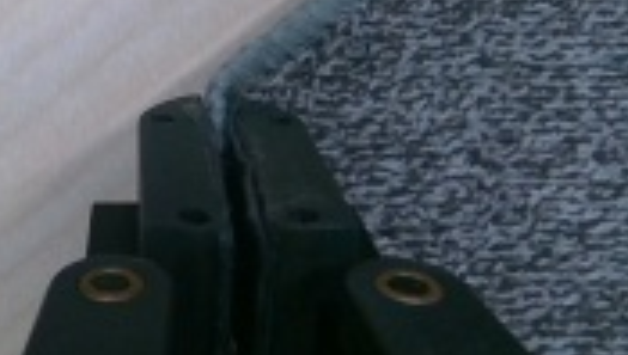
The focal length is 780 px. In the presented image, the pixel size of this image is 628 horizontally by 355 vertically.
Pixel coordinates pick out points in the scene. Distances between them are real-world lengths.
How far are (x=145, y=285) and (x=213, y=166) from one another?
22mm

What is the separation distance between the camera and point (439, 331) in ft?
0.234

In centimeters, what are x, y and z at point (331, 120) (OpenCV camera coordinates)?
(0.2, -0.8, 11.6)

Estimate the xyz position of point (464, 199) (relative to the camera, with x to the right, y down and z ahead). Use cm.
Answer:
(2.0, 0.3, 11.3)

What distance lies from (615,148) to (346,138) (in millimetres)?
38

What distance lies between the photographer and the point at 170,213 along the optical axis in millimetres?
80

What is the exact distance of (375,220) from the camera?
0.110 metres

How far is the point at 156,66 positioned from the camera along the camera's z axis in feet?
0.424

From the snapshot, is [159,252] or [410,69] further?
[410,69]

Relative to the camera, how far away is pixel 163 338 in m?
0.066

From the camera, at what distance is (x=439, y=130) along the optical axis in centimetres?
11.8

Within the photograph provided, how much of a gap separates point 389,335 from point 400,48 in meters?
0.063

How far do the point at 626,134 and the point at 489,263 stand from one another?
0.103 ft

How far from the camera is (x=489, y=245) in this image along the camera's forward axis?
0.361 ft

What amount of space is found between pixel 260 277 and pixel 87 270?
0.018m

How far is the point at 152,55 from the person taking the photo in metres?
0.130

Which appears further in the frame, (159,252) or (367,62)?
(367,62)

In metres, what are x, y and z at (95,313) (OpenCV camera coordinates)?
(-0.019, 0.012, 0.067)

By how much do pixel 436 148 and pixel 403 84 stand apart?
0.037 ft

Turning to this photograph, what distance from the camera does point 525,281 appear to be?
108mm

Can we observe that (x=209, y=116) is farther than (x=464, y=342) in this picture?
Yes
